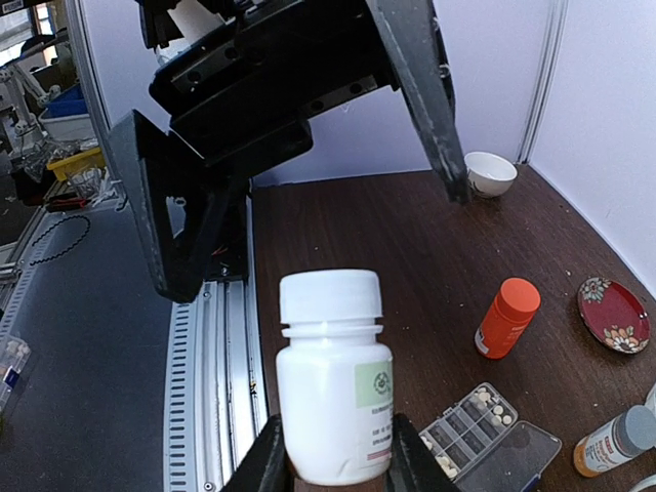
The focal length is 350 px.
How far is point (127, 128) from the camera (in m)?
0.115
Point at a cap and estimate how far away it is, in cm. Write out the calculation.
Pixel: (324, 294)
Edge pixels: (280, 298), (380, 292)
Span in the image = sqrt((380 - 280)**2 + (298 - 292)**2) = 100 px
Actual span ~ 2.4 cm
Distance = focal length * actual span / span in the image = 350 * 2.4 / 100 = 8.4 cm
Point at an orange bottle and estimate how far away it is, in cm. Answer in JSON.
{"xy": [516, 304], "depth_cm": 34.7}
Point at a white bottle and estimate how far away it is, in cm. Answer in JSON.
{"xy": [333, 366], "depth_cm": 7.2}
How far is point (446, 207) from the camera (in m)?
0.657
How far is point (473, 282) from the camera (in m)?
0.513
